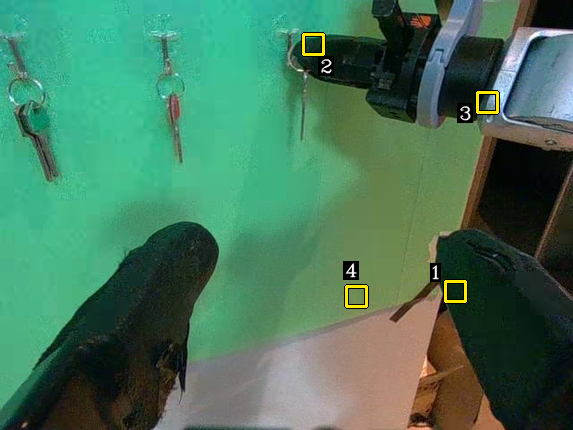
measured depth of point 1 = 3.6 inches
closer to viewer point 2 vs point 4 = point 2
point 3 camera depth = 7.9 inches
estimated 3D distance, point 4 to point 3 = 11.1 inches
